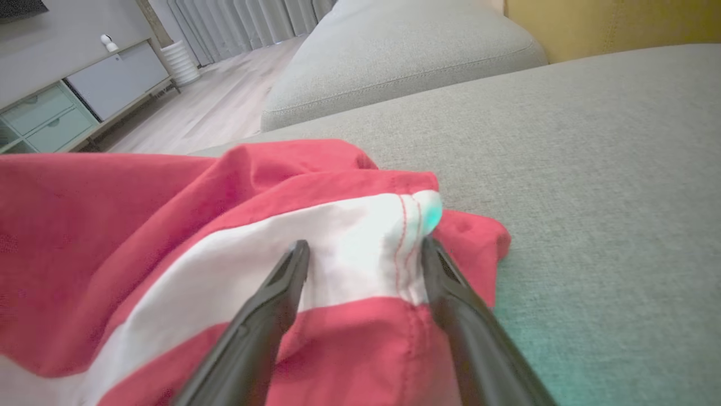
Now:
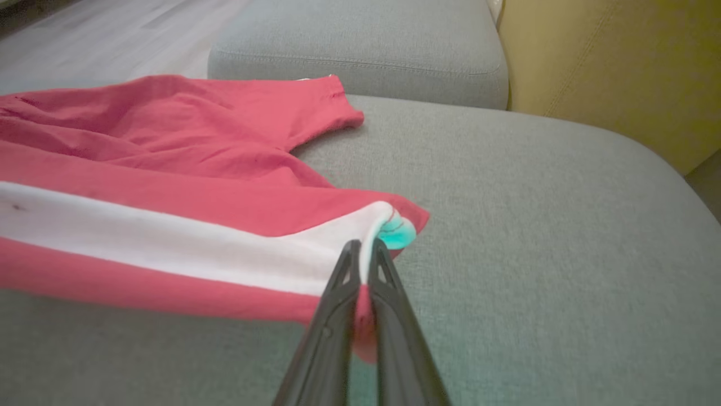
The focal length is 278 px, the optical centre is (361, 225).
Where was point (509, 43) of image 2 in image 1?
[528, 24]
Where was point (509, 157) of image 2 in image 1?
[614, 78]
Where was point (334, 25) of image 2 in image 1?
[366, 58]
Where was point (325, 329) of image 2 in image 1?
on the gripper
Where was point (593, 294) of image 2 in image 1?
out of view
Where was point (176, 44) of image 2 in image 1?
[214, 141]
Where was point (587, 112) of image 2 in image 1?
[646, 43]
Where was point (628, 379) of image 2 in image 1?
out of view
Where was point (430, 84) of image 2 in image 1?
[472, 75]
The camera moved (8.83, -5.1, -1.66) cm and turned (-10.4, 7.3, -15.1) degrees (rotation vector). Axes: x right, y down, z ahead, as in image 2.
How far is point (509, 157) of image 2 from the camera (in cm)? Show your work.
Match in image 1: (614, 78)
Lens distortion: too large to triangulate
Depth: about 26.1 cm
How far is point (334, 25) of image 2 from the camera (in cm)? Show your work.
Match in image 1: (366, 58)
Lens distortion: small
Corrected for the turn = (366, 58) rotated by (10.4, -7.3, 15.1) degrees = (386, -15)
Shift in x = 386 - 334 = 52 px
Pixels from centre = 386 - 361 = 25 px
Depth = (focal length * move right - pixels from centre * move ahead) / shift = (278 * 8.83 - 25 * (-1.66)) / 52 = (2454.74 - (-41.5)) / 52 = 2496.24 / 52 = 48.0 cm
